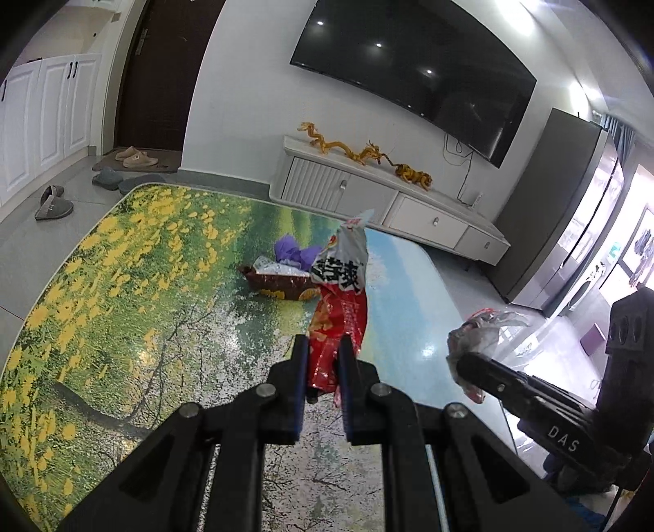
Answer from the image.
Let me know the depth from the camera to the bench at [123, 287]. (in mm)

203

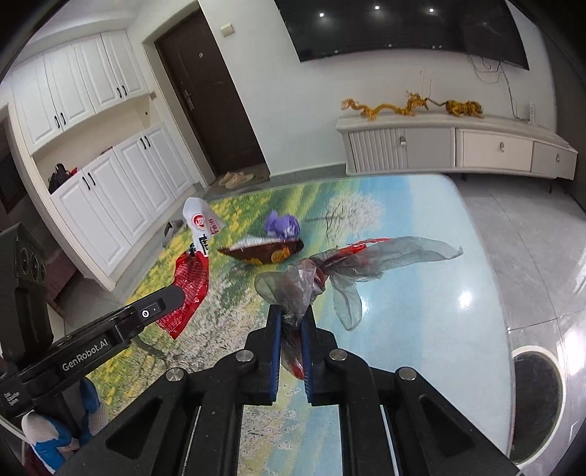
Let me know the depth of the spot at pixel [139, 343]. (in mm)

274

